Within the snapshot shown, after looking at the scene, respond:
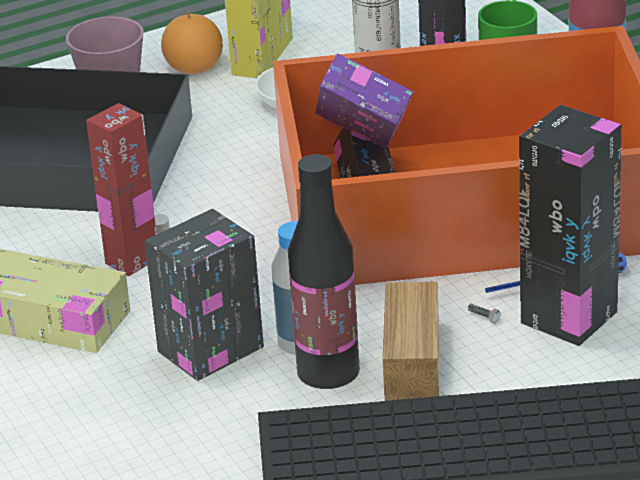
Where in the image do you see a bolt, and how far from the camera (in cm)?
(485, 312), 216.2 cm

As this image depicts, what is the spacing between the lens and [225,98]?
2.555 m

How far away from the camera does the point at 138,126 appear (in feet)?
7.194

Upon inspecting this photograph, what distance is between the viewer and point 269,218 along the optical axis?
233.9cm

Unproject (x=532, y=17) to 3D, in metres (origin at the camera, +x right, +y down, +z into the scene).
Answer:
(0.242, -0.253, 2.534)

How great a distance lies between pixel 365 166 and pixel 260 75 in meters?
0.274

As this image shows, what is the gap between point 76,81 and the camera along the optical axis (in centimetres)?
252.4

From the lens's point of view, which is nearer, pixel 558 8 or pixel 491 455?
pixel 491 455

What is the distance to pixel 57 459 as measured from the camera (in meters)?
2.024

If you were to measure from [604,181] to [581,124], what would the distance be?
0.187 ft

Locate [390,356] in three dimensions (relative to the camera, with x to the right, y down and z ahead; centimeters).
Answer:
(6.5, 10.7, 204.2)

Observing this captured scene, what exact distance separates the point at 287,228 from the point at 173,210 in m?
0.303

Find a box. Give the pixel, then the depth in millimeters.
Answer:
[362,101], 2200 millimeters

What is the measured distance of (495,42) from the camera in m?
2.382

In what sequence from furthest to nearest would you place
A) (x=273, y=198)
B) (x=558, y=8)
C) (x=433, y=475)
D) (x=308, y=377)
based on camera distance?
(x=558, y=8) → (x=273, y=198) → (x=308, y=377) → (x=433, y=475)

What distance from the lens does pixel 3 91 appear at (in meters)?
2.550

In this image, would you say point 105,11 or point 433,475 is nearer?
point 433,475

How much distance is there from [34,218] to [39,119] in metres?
0.204

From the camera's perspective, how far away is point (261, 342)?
2.144 meters
